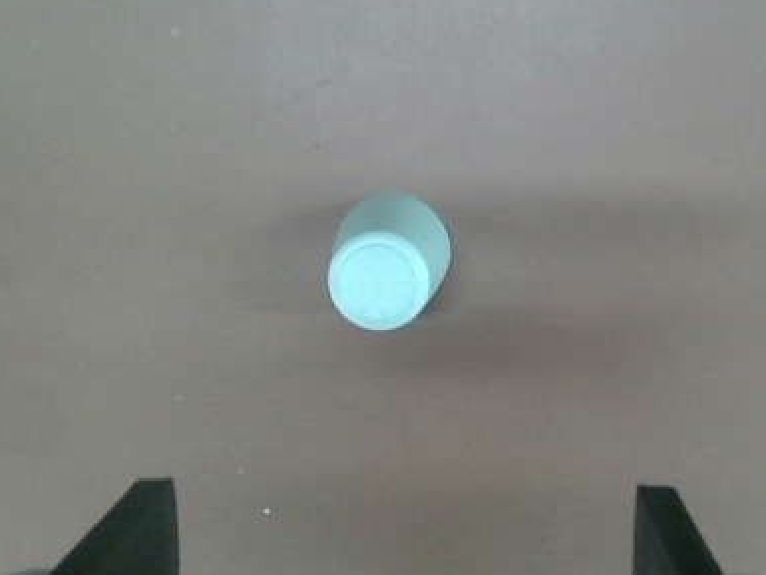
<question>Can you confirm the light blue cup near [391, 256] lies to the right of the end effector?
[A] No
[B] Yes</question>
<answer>A</answer>
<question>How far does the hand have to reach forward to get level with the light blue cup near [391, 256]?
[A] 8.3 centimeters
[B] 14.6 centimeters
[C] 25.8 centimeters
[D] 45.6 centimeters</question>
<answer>C</answer>
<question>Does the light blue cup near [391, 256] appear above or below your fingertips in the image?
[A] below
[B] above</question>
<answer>B</answer>
